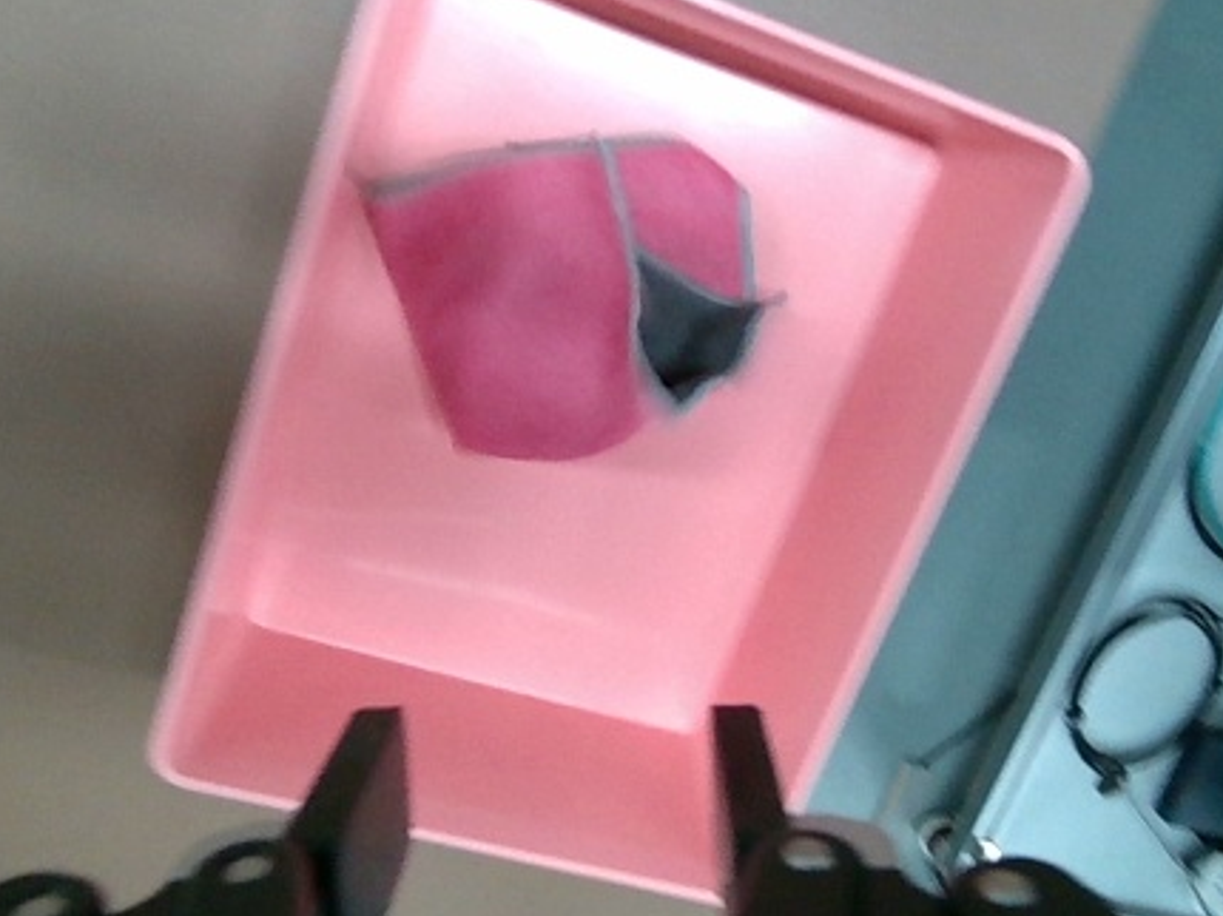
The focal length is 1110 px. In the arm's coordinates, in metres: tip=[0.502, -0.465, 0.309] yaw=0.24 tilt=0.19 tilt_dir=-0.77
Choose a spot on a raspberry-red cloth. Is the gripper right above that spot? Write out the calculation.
Raspberry-red cloth: at (538, 311)
Spot straight below the gripper: (522, 317)
Error right in the image ≈ 0.006 m
Error up in the image ≈ 0.003 m
Image right, in the arm's axes = (cos(yaw), sin(yaw)) = (cos(0.24), sin(0.24)) = (0.971, 0.238)
Image up, in the arm's axes = (-sin(yaw), cos(yaw)) = (-0.238, 0.971)
Move = error right × image right + error up × image up = 0.006 × (0.971, 0.238) + 0.003 × (-0.238, 0.971) = (0.005, 0.004) m
Goal = tip + move = (0.502, -0.465) + (0.005, 0.004) = (0.507, -0.461) m
Length of the move = √(0.005² + 0.004²) = 0.006 m
Lined up (within 0.02 m)? 0.006 < 0.02, so yes
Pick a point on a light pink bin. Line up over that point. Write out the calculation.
Light pink bin: at (911, 496)
Spot straight below the gripper: (522, 317)
Error right in the image ≈ 0.142 m
Error up in the image ≈ -0.064 m
Image right, in the arm's axes = (cos(yaw), sin(yaw)) = (cos(0.24), sin(0.24)) = (0.971, 0.238)
Image up, in the arm's axes = (-sin(yaw), cos(yaw)) = (-0.238, 0.971)
Move = error right × image right + error up × image up = 0.142 × (0.971, 0.238) + (-0.064) × (-0.238, 0.971) = (0.153, -0.028) m
Goal = tip + move = (0.502, -0.465) + (0.153, -0.028) = (0.655, -0.493) m
Length of the move = √(0.153² + (-0.028)²) = 0.156 m
Lined up before the move (within 0.02 m)? 0.156 ≥ 0.02, so no
